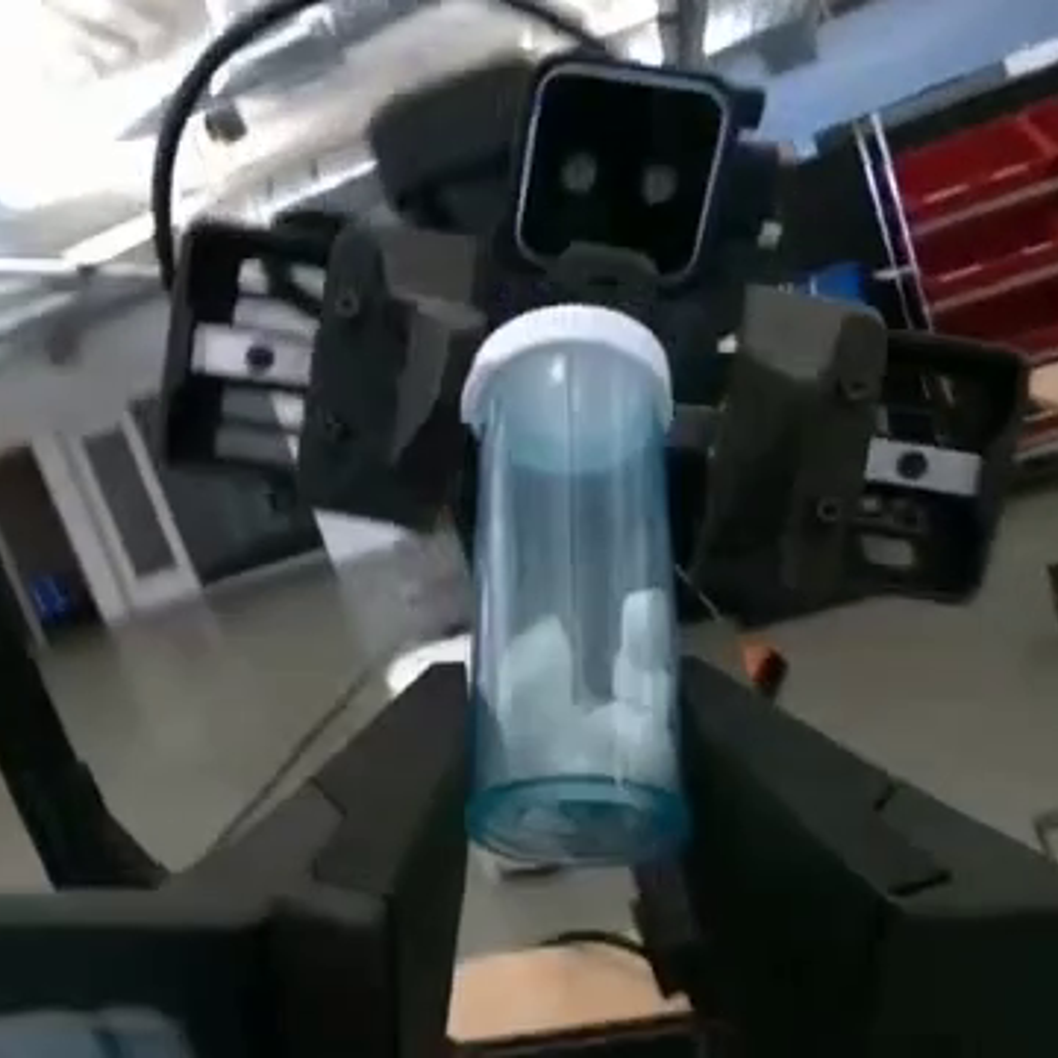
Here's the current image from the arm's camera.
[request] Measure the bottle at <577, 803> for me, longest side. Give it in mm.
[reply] It's 66 mm long.
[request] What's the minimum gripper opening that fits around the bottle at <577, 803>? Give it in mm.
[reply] Around 22 mm, I'd say.
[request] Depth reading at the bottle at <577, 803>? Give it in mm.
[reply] Roughly 88 mm from the viewpoint.
